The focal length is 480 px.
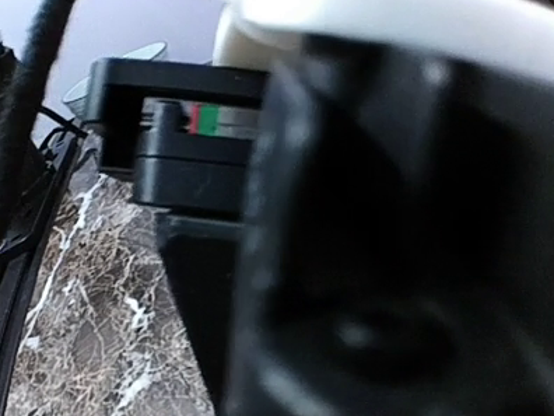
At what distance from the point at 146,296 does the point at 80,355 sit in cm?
4.5

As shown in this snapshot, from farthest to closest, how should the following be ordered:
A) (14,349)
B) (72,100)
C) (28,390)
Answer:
(72,100) > (14,349) > (28,390)

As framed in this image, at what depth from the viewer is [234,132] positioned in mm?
88

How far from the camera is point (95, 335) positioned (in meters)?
0.221

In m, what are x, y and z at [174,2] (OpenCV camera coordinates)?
(-0.128, -0.254, 0.548)

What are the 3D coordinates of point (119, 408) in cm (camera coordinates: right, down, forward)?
(-6.6, 8.0, 17.8)

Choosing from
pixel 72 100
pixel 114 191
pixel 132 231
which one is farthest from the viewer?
pixel 72 100

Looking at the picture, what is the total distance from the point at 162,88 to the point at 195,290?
3.8cm

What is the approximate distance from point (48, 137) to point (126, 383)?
0.373 meters

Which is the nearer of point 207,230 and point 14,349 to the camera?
point 207,230

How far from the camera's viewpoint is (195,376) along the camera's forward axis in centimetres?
17.8

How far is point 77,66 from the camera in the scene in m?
0.567

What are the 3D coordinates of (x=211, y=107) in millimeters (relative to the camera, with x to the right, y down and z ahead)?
(-12, -19, 87)

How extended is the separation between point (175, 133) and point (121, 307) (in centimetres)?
17.1

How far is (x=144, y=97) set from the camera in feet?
0.291

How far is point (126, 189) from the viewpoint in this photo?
0.340 m

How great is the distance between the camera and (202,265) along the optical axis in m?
0.083

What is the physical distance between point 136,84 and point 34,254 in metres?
0.283

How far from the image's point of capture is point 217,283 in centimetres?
8.4

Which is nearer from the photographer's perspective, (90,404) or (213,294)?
(213,294)

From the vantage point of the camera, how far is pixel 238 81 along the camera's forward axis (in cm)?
8.6

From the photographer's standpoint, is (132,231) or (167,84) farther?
(132,231)

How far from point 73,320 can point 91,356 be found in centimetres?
3.7
